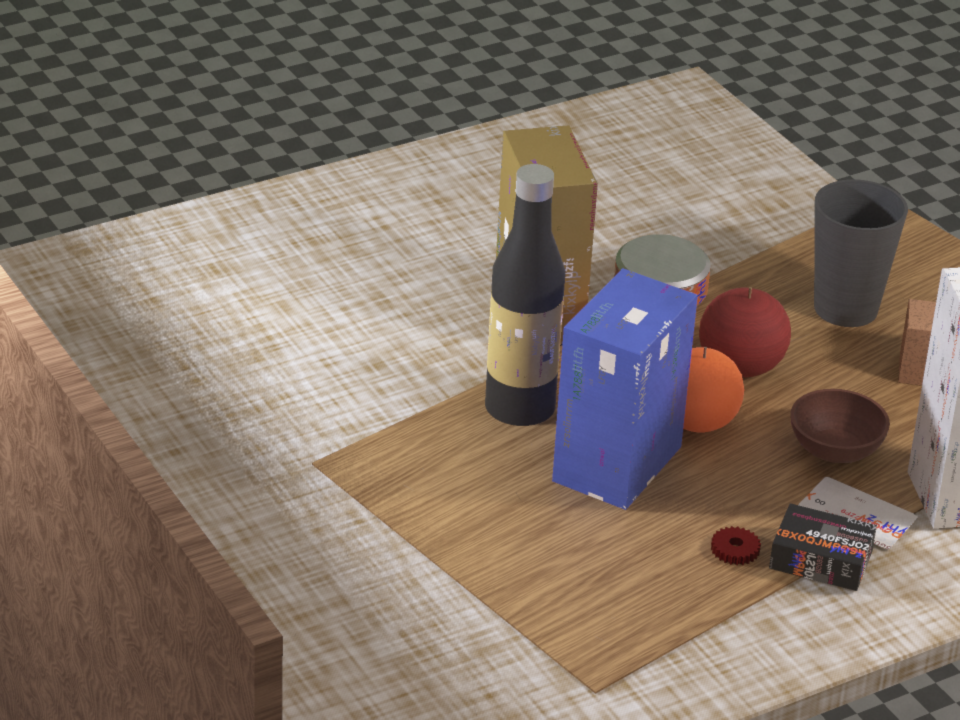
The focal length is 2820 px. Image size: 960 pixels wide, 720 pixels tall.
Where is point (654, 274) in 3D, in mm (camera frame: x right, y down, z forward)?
(155, -76, 2500)

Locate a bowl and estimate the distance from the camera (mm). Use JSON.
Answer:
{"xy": [839, 424], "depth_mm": 2380}

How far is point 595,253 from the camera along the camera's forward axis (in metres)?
2.589

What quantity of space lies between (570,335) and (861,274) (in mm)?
365

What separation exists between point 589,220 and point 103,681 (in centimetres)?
60.4

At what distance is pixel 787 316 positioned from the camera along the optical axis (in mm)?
2422

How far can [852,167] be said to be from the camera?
431.4cm

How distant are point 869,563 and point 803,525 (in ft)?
0.207

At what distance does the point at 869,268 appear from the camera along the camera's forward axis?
8.083 ft

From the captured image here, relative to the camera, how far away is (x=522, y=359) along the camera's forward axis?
91.69 inches

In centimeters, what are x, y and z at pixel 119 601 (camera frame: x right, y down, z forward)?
(-25.4, 17.0, 198.9)

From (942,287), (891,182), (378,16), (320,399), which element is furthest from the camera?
(378,16)

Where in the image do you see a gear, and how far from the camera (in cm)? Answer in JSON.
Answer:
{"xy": [738, 552], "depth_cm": 223.5}

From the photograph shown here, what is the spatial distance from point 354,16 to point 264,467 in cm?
240.3

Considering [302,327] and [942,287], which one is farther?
[302,327]

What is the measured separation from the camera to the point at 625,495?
227.6 centimetres

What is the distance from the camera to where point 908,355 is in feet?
7.955

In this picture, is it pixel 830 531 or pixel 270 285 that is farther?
pixel 270 285

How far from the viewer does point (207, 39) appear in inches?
178.84
